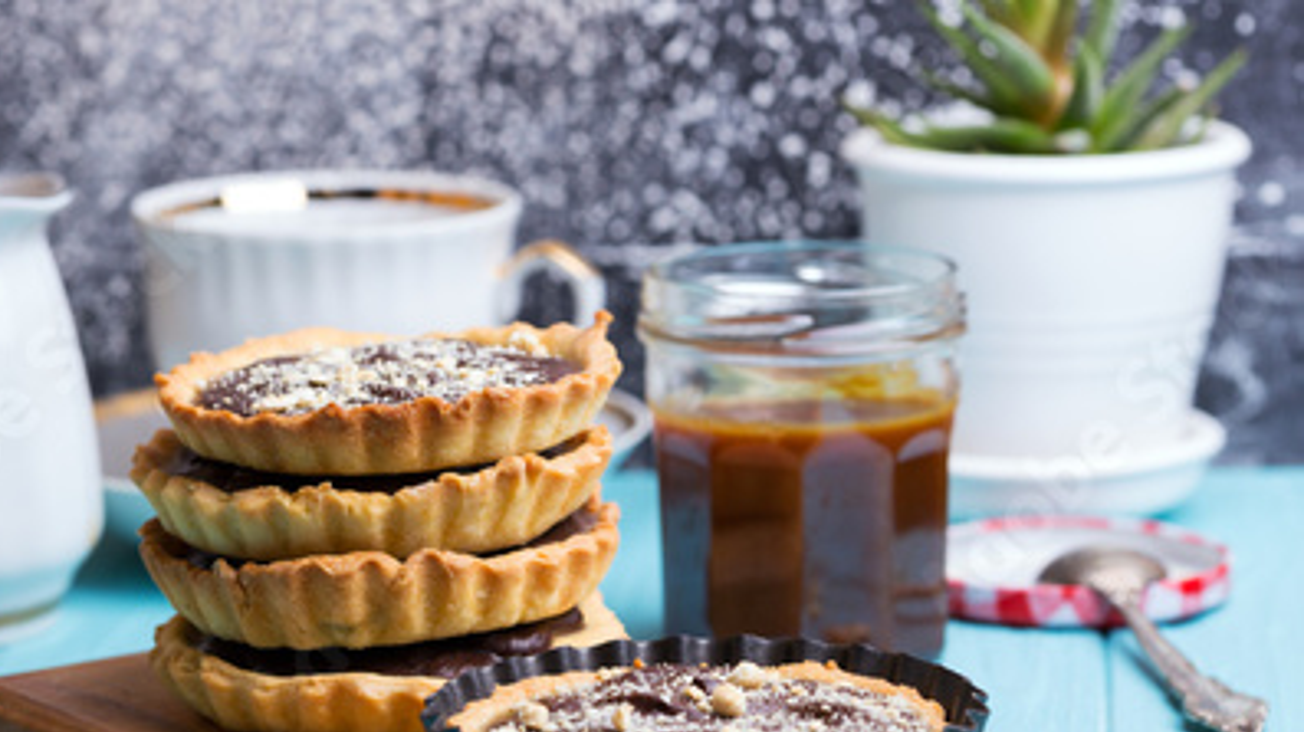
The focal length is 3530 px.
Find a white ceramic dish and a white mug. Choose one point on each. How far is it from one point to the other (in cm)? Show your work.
White ceramic dish: at (142, 421), depth ≈ 104.5 cm
White mug: at (336, 257), depth ≈ 97.8 cm
Difference in the image plane ≈ 7.4 cm
Depth difference = 104.5 - 97.8 = 6.7 cm
Distance = √(difference in the image plane² + depth difference²) = √(7.4² + 6.7²) = 10.0 cm
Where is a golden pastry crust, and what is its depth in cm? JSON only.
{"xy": [372, 513], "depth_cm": 79.3}
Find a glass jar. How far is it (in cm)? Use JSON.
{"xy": [803, 438], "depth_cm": 87.0}
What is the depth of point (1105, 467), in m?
1.009
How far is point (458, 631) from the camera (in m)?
0.804
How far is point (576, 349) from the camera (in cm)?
85.2
